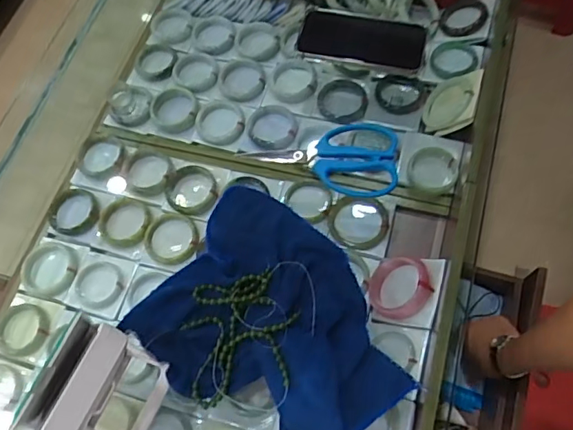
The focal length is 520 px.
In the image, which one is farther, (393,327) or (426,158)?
(426,158)

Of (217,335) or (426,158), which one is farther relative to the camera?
(426,158)

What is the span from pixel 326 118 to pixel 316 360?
379 mm

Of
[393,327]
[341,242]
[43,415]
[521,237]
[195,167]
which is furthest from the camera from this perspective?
[521,237]

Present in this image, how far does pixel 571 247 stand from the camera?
167.3 cm

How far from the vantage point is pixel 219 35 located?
0.84 m

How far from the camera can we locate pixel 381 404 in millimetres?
498

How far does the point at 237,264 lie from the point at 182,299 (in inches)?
2.63

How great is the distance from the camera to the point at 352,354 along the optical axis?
51.5 cm

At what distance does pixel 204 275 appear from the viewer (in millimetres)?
555

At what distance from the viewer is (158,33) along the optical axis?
0.86 meters

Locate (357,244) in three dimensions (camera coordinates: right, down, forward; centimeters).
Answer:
(9.0, 3.7, 66.1)

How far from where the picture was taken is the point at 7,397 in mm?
625

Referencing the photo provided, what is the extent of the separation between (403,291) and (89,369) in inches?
14.93

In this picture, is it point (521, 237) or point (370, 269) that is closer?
point (370, 269)

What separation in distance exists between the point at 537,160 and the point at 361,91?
1439mm

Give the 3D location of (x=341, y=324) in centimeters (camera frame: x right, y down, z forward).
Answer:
(5.5, 11.0, 52.3)

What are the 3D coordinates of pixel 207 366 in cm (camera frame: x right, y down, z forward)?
(-7.8, 15.0, 51.3)

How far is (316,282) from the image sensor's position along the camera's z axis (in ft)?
1.77

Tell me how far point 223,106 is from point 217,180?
12.8 cm

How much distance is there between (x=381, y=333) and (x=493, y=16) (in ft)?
1.68

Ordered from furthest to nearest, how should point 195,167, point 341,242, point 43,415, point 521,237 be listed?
point 521,237 > point 195,167 > point 341,242 > point 43,415

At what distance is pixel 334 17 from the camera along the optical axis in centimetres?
68.6
